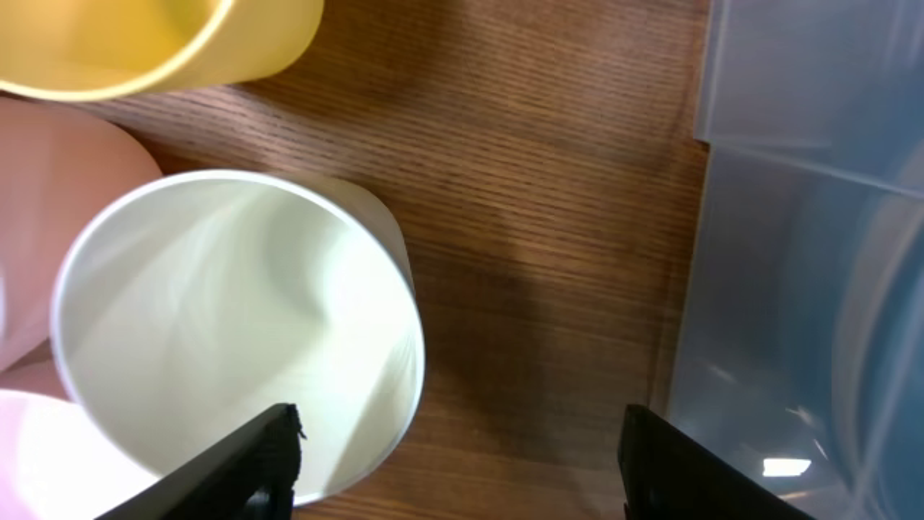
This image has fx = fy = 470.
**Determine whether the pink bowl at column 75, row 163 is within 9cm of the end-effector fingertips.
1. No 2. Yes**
1.

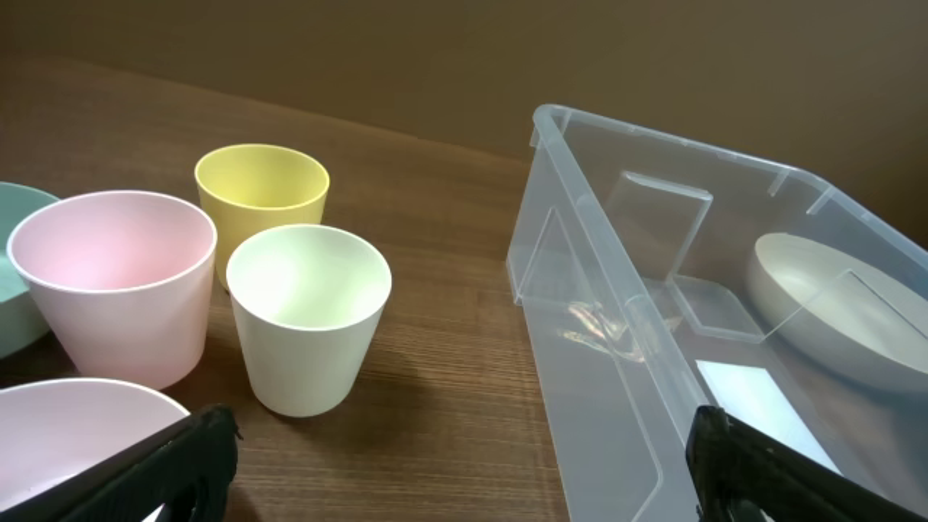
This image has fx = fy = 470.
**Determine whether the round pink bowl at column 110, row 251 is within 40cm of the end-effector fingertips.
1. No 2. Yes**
2.

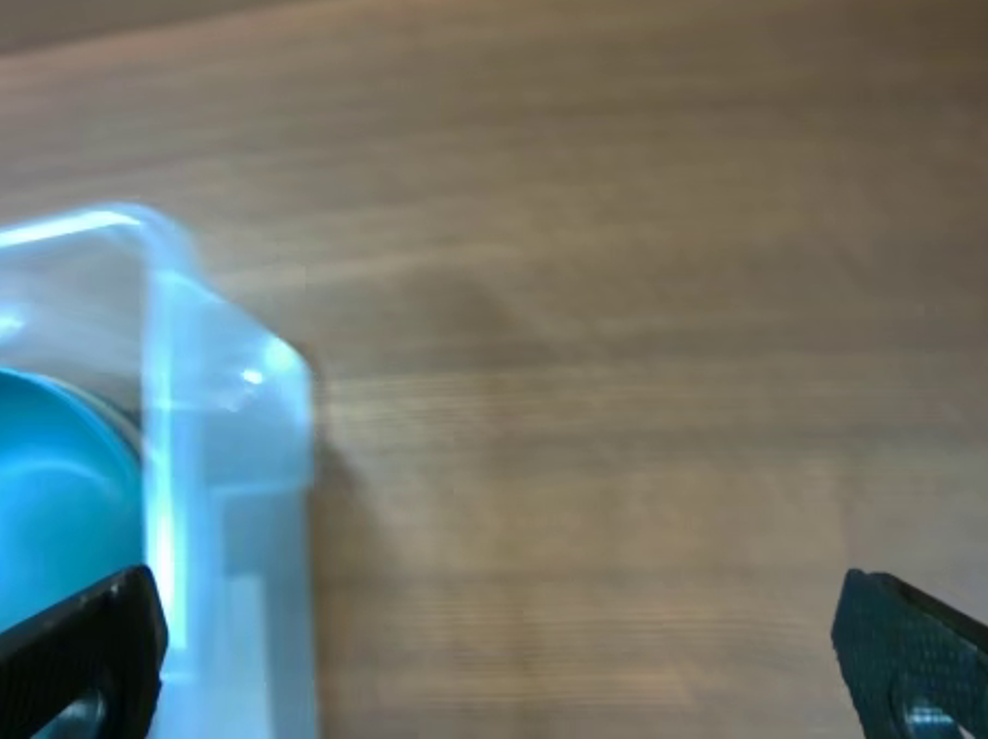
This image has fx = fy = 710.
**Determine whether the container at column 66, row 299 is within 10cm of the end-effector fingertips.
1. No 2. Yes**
1.

